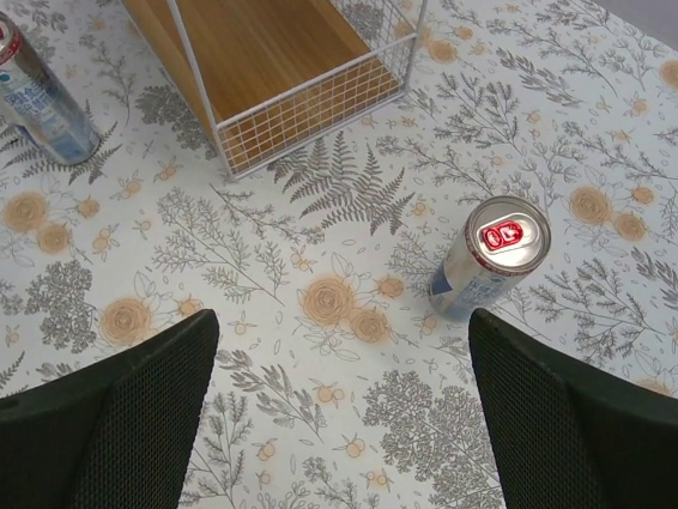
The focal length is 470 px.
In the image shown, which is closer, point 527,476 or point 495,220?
point 527,476

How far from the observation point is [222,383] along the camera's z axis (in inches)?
14.96

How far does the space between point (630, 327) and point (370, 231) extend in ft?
0.791

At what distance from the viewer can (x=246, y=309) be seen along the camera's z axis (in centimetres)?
40.2

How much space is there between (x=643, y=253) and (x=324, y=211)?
29.7 cm

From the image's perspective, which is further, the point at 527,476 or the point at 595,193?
the point at 595,193

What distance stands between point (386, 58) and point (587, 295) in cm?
31.0

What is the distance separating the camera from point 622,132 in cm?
47.1

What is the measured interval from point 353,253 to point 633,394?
34.4 cm

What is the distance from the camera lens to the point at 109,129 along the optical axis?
464 mm

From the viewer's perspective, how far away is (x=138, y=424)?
0.095 metres

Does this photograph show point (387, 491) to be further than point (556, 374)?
Yes

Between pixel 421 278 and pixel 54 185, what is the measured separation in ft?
1.150

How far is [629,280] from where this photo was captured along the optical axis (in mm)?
415

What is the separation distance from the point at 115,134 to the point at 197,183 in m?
0.101

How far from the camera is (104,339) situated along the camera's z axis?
391mm

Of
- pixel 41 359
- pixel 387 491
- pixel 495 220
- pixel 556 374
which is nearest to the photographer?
pixel 556 374

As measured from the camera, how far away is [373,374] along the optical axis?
0.385m

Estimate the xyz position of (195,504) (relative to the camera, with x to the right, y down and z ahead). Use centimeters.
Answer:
(-10.7, 18.7, 34.9)

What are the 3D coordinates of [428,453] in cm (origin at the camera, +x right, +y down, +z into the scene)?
(7.0, 15.5, 36.4)

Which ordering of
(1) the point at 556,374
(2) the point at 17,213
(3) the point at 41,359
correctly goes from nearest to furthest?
1. (1) the point at 556,374
2. (3) the point at 41,359
3. (2) the point at 17,213

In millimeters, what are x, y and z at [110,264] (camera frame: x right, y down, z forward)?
(-200, 8, 415)

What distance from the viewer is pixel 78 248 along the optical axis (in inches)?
16.50
